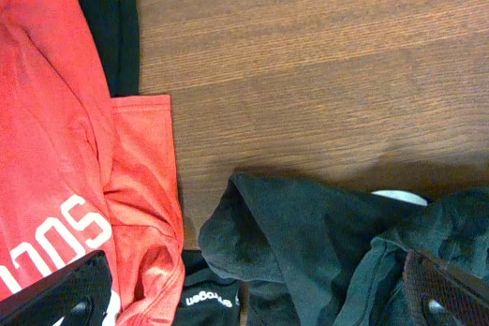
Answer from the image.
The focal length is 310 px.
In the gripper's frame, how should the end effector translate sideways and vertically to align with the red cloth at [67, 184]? 17.6 centimeters to the left, 7.2 centimeters down
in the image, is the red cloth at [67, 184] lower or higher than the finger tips higher
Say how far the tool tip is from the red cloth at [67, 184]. 25.4 centimeters
